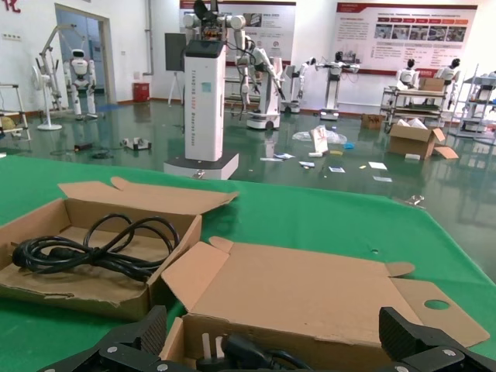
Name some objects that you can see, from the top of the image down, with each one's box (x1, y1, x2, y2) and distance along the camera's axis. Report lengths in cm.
- white mobile robot: [164, 0, 246, 180]; 262.2 cm
- wall poster: [179, 0, 296, 64]; 639.2 cm
- wall poster: [332, 2, 477, 76]; 610.7 cm
- white humanoid robot: [237, 36, 284, 129]; 539.1 cm
- white humanoid robot: [64, 49, 98, 120]; 512.5 cm
- white humanoid robot: [315, 51, 360, 121]; 662.0 cm
- white humanoid robot: [282, 57, 316, 113]; 675.2 cm
- white humanoid robot: [434, 58, 460, 111]; 558.4 cm
- white mobile robot: [396, 59, 419, 89]; 590.6 cm
- white standing fan: [31, 66, 62, 131]; 476.8 cm
- red bin: [133, 83, 150, 102]; 667.7 cm
- open cardboard box: [389, 125, 458, 160]; 422.7 cm
- clear plastic bag: [292, 130, 347, 144]; 503.9 cm
- open cardboard box: [0, 177, 237, 320]; 38.4 cm
- black power cable: [12, 214, 180, 282]; 41.2 cm
- open cardboard box: [160, 238, 489, 371]; 32.4 cm

